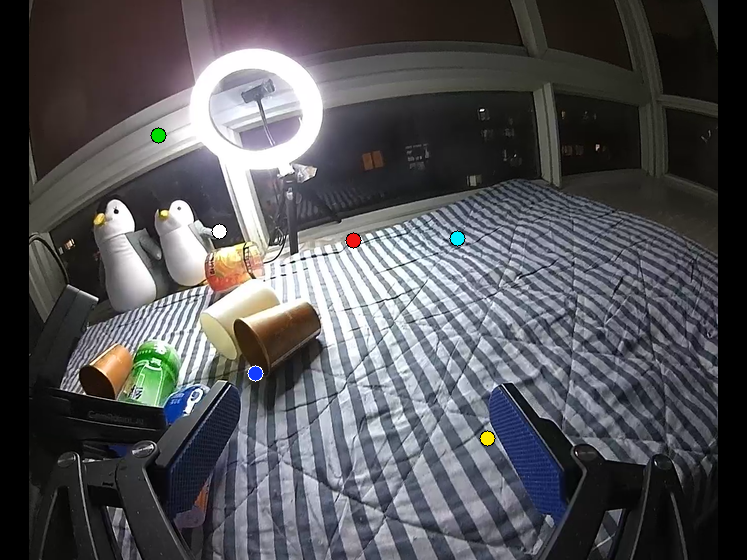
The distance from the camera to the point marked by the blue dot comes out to 12.9 inches.
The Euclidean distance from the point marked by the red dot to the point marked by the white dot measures 13.8 inches.
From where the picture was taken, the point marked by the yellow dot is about 8.1 inches away.
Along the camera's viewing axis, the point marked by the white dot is 27.7 inches out.
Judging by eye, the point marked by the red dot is 24.4 inches from the camera.
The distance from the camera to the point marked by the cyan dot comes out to 21.6 inches.
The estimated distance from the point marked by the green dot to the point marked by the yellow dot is 30.9 inches.
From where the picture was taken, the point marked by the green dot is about 20.7 inches away.
